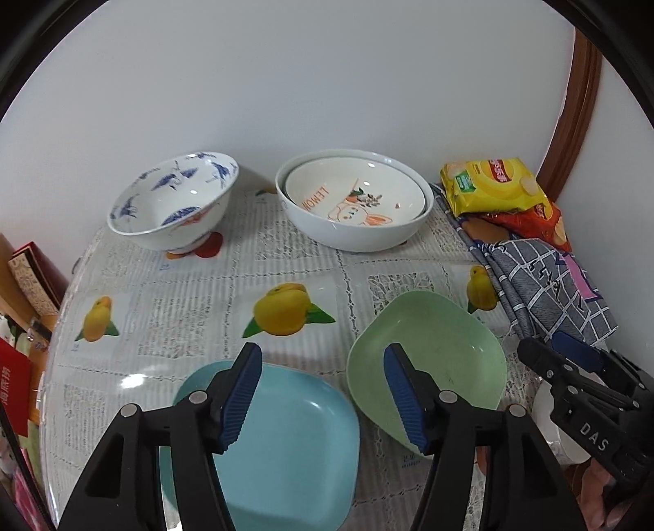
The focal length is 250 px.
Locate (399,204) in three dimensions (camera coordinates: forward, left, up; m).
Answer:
(0.327, -0.106, 0.112)

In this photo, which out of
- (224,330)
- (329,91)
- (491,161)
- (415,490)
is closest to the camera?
(415,490)

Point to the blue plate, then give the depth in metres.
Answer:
(281, 441), 0.167 metres

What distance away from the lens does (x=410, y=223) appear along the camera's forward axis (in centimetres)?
23.6

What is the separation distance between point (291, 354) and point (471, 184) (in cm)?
34.6

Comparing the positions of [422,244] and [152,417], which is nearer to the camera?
[152,417]

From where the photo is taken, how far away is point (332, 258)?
0.964 feet

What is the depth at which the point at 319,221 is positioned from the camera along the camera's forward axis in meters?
0.24

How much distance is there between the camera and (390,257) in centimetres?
29.7

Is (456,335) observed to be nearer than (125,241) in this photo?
Yes

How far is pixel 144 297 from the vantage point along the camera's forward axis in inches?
9.57

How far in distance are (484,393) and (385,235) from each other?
19.2 centimetres

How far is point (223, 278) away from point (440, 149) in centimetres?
40.8

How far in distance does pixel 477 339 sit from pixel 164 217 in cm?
43.2

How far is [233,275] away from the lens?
0.27m

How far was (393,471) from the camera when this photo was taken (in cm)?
15.8

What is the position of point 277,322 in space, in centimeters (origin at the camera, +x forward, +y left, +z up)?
(23.0, 4.2, -3.6)

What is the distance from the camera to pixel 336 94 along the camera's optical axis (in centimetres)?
28.3
